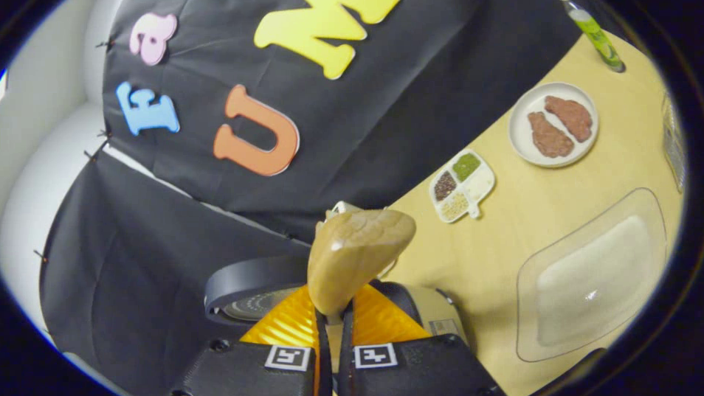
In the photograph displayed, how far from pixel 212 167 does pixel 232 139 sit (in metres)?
0.185

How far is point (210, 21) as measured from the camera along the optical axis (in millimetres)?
414

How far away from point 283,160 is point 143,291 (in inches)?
47.69

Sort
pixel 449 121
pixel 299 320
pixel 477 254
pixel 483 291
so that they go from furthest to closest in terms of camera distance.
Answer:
pixel 449 121
pixel 477 254
pixel 483 291
pixel 299 320

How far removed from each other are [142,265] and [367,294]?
1349 mm

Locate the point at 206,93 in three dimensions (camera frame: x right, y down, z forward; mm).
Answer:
(-470, -387, 596)

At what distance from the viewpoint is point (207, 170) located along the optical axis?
0.812 metres

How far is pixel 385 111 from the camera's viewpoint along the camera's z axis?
621 mm

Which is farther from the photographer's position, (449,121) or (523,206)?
(449,121)

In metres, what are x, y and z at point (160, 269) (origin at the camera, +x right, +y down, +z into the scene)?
(-0.953, 0.437, 0.859)

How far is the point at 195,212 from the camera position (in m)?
0.811

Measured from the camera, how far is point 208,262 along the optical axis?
894mm

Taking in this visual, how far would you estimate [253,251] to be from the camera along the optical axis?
0.909 metres

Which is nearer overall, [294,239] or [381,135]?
[381,135]

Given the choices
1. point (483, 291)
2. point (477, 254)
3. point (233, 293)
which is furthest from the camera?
point (477, 254)

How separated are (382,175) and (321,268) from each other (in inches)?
27.71

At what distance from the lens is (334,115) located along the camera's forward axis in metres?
0.644

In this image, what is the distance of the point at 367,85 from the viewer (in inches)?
22.52

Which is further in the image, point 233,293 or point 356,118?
point 356,118

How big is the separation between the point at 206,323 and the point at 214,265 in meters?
0.464

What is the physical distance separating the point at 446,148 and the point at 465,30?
409 millimetres

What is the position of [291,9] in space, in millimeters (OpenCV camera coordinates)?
(-145, -562, 418)

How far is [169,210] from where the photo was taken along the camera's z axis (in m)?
0.770
